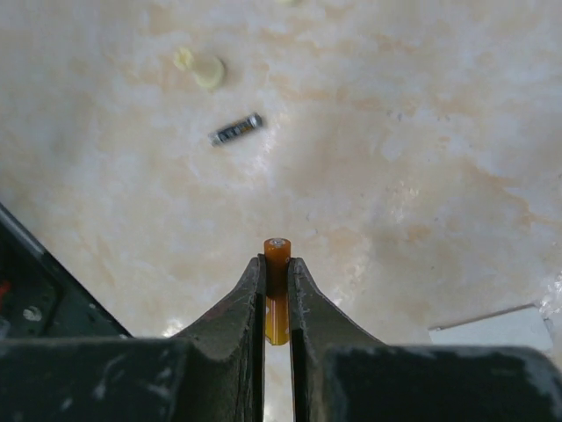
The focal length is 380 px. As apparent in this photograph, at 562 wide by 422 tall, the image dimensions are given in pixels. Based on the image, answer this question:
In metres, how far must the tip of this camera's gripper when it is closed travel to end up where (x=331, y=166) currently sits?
0.124

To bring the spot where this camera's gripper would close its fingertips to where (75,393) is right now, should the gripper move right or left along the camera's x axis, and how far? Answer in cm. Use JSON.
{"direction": "left", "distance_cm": 1.7}

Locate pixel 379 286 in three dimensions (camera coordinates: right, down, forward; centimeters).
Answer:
(6.4, 4.9, 24.4)

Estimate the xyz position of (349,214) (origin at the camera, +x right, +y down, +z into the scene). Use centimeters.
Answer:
(4.5, 0.3, 25.2)

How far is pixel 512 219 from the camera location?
0.698 feet

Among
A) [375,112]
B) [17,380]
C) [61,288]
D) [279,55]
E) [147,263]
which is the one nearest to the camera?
[17,380]

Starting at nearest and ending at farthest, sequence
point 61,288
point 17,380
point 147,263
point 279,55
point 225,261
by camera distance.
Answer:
point 17,380 < point 279,55 < point 225,261 < point 147,263 < point 61,288

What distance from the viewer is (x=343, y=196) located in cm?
25.3

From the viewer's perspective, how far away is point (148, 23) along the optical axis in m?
0.316

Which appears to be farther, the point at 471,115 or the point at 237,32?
the point at 237,32

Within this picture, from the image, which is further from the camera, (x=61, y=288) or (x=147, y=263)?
(x=61, y=288)

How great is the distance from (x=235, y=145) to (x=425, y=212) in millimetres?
143

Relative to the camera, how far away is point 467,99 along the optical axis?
8.70 inches

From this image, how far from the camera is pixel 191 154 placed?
30.1 centimetres

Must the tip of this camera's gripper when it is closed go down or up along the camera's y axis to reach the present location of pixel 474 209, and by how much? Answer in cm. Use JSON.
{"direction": "up", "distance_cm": 2.2}

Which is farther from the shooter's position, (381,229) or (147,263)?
(147,263)

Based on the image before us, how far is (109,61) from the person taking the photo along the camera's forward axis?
335mm

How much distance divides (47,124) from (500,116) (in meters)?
0.385

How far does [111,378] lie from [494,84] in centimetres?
24.5

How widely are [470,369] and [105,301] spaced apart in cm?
36.3

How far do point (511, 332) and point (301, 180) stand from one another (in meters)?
0.158

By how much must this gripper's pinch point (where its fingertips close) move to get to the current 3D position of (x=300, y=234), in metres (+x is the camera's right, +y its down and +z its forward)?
(0.014, -0.005, 0.117)

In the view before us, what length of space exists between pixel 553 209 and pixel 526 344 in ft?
0.255

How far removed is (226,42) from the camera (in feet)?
0.941

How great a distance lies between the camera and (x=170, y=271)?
1.027ft

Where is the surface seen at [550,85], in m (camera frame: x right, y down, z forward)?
(0.148, -0.069, 0.204)

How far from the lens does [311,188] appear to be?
0.860ft
